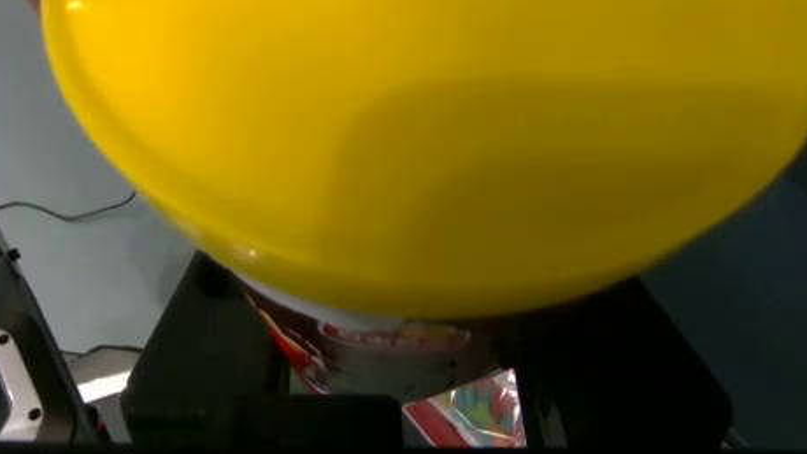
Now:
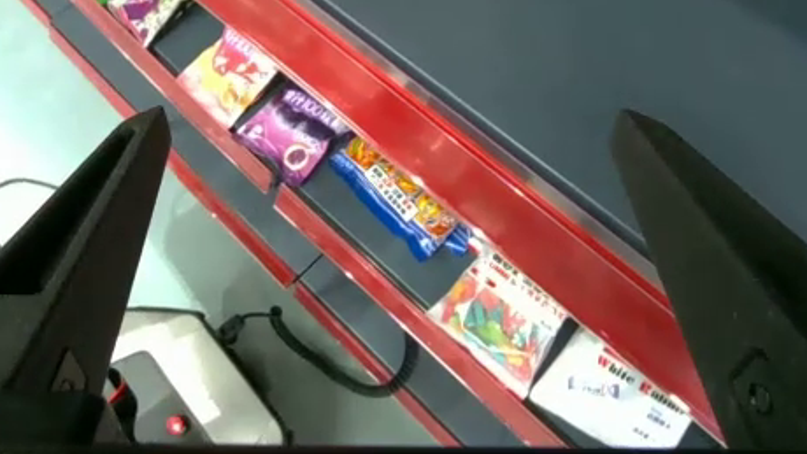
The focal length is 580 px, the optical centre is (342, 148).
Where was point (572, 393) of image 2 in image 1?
out of view
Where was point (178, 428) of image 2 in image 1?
out of view
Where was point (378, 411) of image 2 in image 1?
out of view
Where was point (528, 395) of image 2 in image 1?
out of view
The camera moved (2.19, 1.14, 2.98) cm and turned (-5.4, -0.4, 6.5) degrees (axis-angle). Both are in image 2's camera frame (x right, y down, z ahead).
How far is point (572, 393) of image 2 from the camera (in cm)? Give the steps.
Same point in image 1: out of view, so can't triangulate
Depth ~ 56.5 cm
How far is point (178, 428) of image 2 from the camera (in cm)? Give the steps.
Same point in image 1: out of view, so can't triangulate
Depth ~ 84.5 cm
